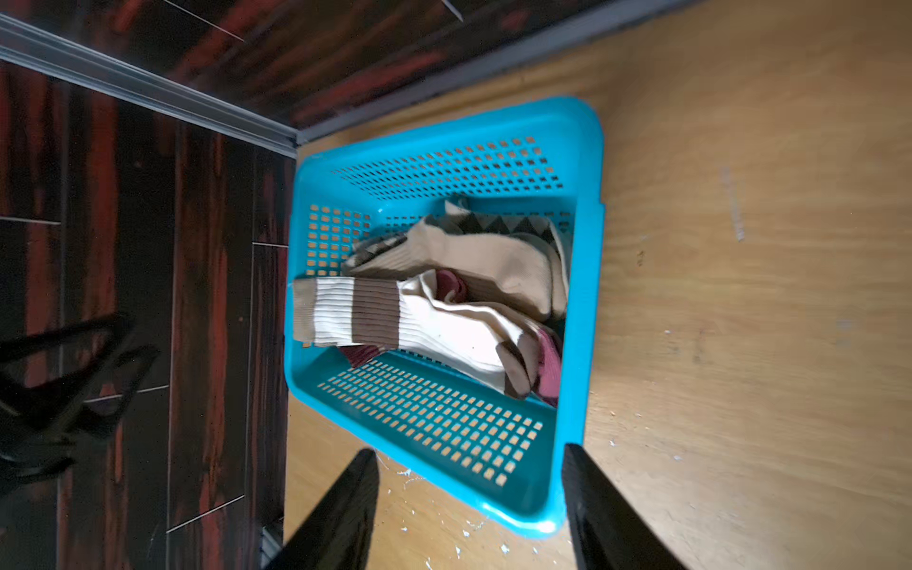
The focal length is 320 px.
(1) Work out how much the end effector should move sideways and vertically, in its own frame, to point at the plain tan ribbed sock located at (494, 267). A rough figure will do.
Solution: Right 3 cm / down 3 cm.
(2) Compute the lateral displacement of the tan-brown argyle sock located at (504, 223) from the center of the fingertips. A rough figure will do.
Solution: Right 4 cm.
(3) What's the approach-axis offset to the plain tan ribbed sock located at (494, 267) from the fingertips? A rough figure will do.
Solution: 21 cm.
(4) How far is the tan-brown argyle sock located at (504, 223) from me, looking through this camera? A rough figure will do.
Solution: 32 cm.
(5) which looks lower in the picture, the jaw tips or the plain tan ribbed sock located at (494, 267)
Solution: The jaw tips.
